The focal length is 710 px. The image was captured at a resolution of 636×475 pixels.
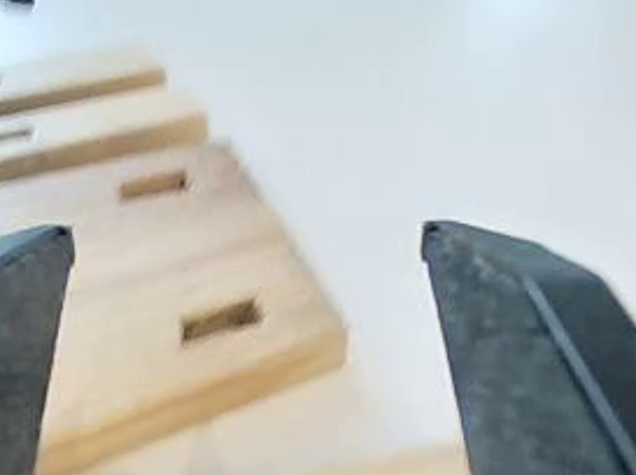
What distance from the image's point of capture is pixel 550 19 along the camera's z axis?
1.870ft

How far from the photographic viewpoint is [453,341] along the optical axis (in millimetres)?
99

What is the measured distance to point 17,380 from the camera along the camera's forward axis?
85mm

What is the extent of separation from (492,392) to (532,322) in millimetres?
14

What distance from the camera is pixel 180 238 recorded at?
31.4 centimetres

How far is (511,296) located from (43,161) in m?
0.312

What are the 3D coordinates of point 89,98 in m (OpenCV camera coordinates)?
(-0.128, -0.078, 0.386)

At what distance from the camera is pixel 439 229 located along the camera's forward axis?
0.102 meters

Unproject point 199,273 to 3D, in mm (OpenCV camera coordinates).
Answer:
(-51, 15, 302)

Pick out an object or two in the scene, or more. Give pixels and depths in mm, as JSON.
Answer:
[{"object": "board", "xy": [117, 278], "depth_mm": 293}]

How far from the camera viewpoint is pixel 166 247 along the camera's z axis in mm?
308

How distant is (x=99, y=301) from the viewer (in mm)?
283

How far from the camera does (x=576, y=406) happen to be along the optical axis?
0.065m

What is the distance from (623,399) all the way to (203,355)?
0.740 ft
